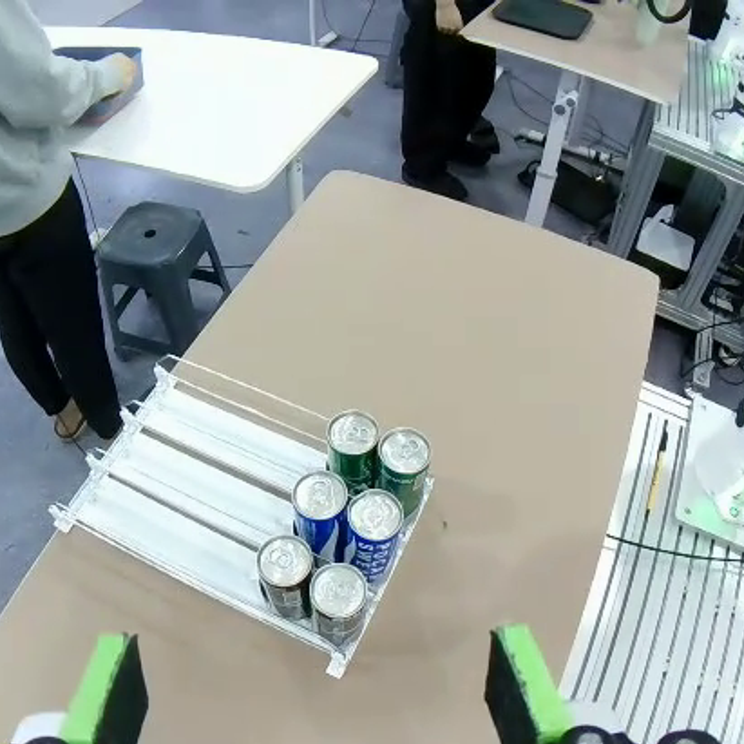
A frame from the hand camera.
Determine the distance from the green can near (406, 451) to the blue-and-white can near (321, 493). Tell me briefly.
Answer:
roughly 0.09 m
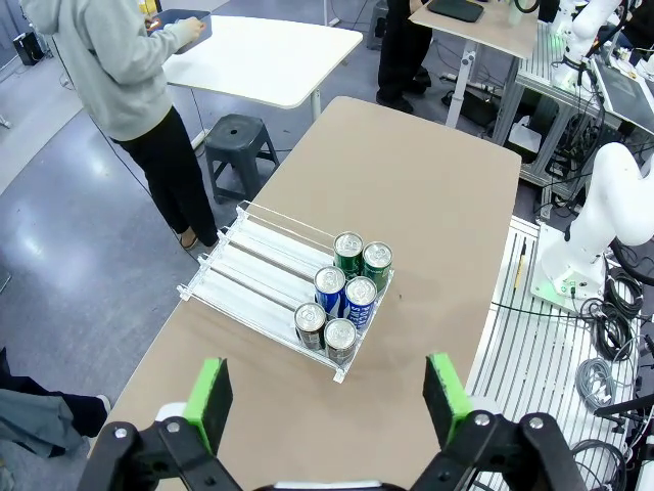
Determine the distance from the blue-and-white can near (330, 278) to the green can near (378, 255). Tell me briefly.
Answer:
roughly 0.09 m
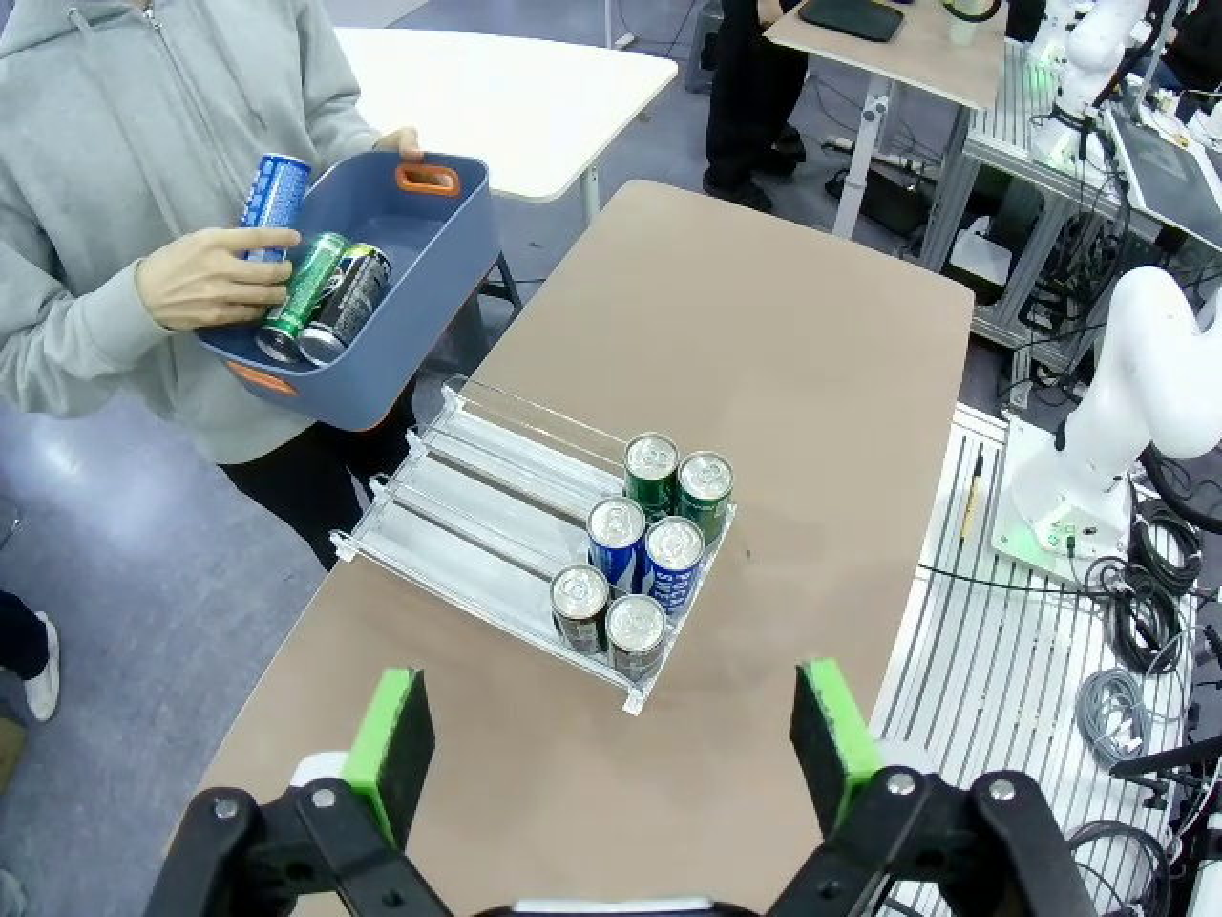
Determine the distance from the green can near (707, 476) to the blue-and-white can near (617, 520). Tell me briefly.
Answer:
roughly 0.09 m
